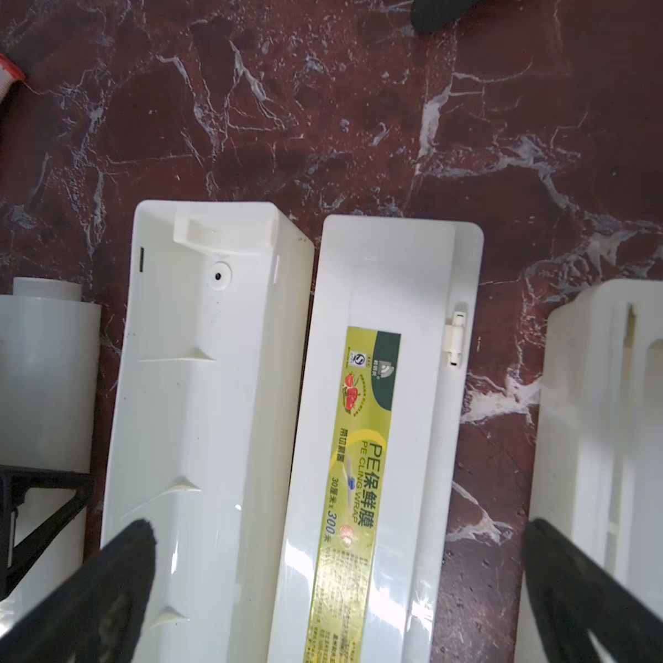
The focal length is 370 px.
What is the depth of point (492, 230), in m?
0.222
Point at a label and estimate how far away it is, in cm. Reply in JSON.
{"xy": [350, 505], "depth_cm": 20.3}
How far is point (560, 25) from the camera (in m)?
0.216
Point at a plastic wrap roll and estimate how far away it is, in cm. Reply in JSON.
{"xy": [37, 394], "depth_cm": 24.7}
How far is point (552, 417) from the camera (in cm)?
18.0
